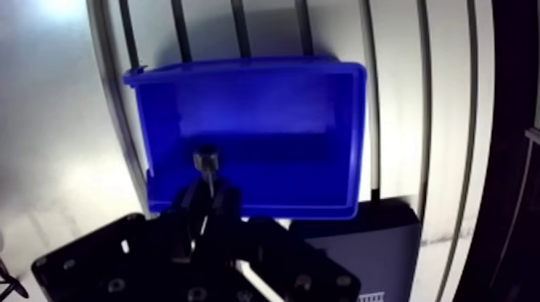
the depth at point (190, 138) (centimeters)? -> 26.8 centimeters
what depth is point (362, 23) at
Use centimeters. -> 22.4 centimeters
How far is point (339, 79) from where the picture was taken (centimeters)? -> 22.5 centimeters
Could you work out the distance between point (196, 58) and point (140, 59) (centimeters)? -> 5.3 centimeters
